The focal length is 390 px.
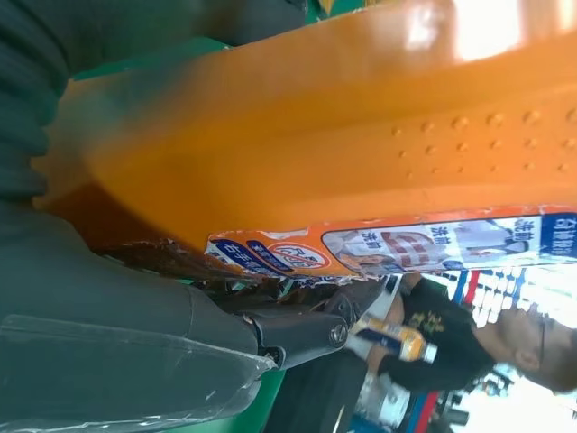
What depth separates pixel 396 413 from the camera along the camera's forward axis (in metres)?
0.862

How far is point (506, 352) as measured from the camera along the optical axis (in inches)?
40.96

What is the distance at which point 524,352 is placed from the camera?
1.006m

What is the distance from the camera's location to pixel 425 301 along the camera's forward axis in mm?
1228

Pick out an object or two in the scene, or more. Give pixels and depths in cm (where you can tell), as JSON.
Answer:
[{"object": "blurred person", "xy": [489, 346], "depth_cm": 107.5}, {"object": "orange bottle", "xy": [399, 118]}]

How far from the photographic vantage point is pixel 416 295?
4.139 feet
